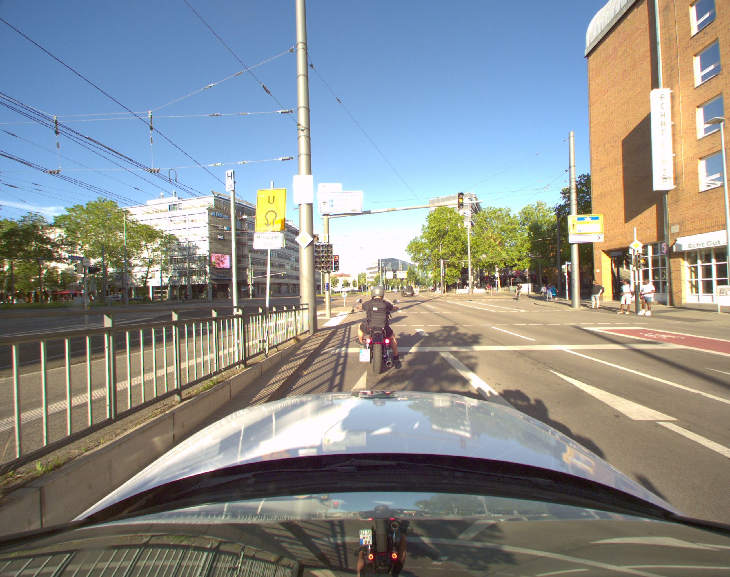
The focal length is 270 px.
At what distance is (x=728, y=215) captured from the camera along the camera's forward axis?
1333 centimetres

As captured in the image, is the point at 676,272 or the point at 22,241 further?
the point at 22,241

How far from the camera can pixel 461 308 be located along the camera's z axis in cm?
1925

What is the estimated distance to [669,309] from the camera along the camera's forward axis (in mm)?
14341

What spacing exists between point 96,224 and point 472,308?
63.1 metres

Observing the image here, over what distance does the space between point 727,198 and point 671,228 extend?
109 inches

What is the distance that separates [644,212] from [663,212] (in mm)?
1160

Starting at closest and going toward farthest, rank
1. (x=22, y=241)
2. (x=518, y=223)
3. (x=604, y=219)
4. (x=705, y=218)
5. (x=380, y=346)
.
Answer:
(x=380, y=346) < (x=705, y=218) < (x=604, y=219) < (x=22, y=241) < (x=518, y=223)

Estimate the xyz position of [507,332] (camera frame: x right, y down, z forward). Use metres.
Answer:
(4.63, 1.50, 9.22)

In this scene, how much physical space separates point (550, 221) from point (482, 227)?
44.4ft

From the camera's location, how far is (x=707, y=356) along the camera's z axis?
5777 mm

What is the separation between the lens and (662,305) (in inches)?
631

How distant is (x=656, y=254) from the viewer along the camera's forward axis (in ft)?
56.0

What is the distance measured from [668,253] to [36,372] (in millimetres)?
25782

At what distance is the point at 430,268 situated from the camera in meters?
63.9

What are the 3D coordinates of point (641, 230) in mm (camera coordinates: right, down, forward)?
(17668, -3643, 17773)

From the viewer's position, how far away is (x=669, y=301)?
15973mm

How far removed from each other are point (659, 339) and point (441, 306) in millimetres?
13553

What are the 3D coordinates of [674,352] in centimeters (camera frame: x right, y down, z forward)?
(689, 145, 619)

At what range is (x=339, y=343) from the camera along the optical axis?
25.1 ft

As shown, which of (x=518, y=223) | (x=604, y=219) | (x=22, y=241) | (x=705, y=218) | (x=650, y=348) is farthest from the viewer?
(x=518, y=223)

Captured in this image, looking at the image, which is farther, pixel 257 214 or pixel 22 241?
pixel 22 241
